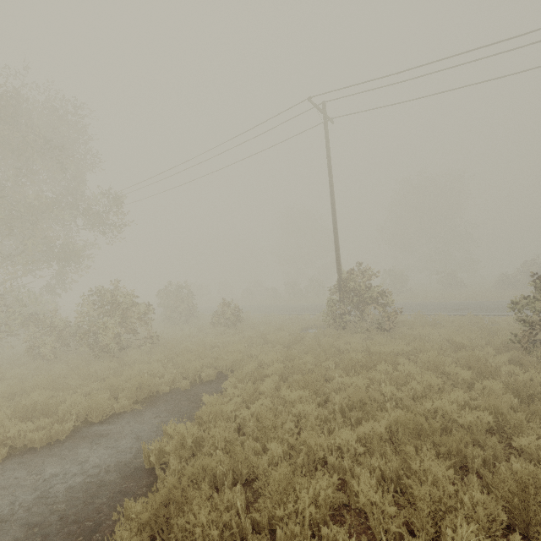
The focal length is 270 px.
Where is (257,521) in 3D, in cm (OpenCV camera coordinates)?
(-17, 330, 355)

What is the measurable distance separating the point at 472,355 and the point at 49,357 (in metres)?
16.3

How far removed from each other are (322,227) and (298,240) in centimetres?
564

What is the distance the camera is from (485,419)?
485cm

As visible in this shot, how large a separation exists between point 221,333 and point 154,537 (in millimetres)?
12590

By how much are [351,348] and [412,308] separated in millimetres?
11121

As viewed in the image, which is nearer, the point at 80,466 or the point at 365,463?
the point at 365,463

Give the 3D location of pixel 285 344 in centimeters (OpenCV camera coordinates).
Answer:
(67, 333, 1219)

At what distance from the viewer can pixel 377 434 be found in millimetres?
4848

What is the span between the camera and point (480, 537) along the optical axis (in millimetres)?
2893

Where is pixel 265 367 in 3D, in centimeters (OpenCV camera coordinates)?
(-19, 329, 920)

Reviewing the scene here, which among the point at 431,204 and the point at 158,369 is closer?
the point at 158,369

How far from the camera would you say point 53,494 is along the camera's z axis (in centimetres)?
455

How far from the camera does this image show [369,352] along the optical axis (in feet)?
31.6

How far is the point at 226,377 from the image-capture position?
9469mm

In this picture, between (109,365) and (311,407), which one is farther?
(109,365)

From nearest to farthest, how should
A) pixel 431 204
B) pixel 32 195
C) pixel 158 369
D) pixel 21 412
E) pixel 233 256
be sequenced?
pixel 21 412, pixel 158 369, pixel 32 195, pixel 431 204, pixel 233 256

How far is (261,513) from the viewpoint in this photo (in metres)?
3.53

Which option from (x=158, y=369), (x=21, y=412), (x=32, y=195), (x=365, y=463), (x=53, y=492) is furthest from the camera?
(x=32, y=195)

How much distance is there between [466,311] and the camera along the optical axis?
1716 centimetres
